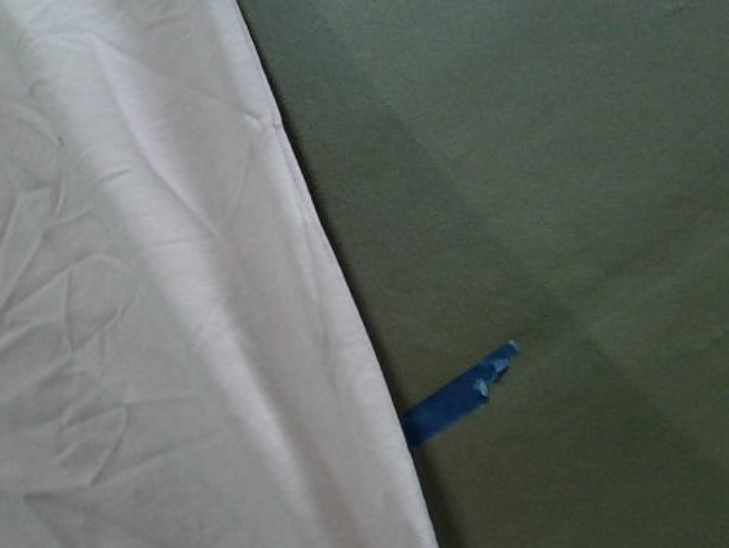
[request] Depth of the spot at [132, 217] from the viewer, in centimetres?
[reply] approximately 23.1cm
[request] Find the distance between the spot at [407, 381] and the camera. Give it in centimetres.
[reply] approximately 20.6cm
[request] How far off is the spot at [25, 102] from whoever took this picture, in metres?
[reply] approximately 0.255m
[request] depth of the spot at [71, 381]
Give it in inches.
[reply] approximately 9.3in
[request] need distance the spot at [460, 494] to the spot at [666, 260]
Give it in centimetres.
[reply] approximately 8.5cm
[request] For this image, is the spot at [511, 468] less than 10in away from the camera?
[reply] yes
